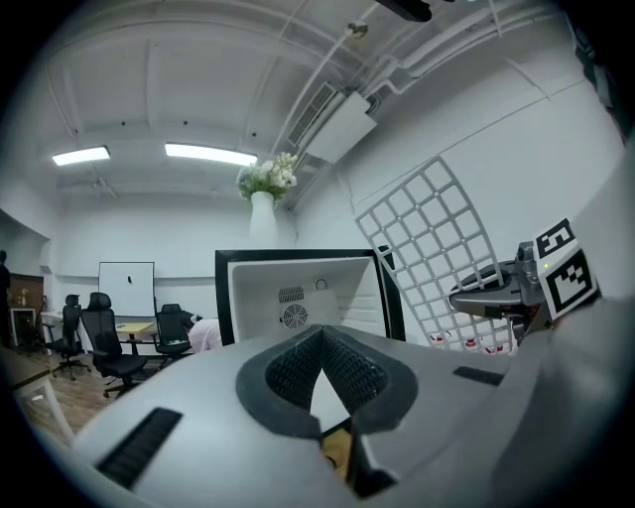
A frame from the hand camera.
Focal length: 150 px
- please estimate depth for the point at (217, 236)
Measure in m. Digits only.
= 2.581
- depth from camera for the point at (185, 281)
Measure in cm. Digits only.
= 214.3
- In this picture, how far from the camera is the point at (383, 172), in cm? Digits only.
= 169.7
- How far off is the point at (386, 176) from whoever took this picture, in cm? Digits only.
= 167.3
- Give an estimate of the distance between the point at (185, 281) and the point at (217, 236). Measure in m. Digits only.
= 1.039
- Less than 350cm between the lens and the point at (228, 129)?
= yes
